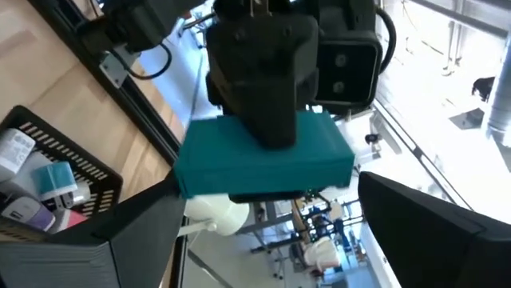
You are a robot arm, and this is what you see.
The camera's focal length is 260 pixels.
Input: Estimate how much forward motion is left before the fingertips draw level with the white cylinder seen at <211, 207>. (in m) A rough figure will do.
Output: 0.29 m
Input: How far sideways must you move the gripper to be aligned with the teal box seen at <224, 165>, in m? A rough figure will do.
Output: left by 0.02 m
Input: What lateral offset do the fingertips have to make up to be aligned with the white cylinder seen at <211, 207>, in m? A rough figure will do.
Output: left by 0.09 m
Input: How far up or down in the gripper frame must the TCP shift to be aligned with the white cylinder seen at <211, 207>, in m? A rough figure will do.
Output: down by 0.21 m
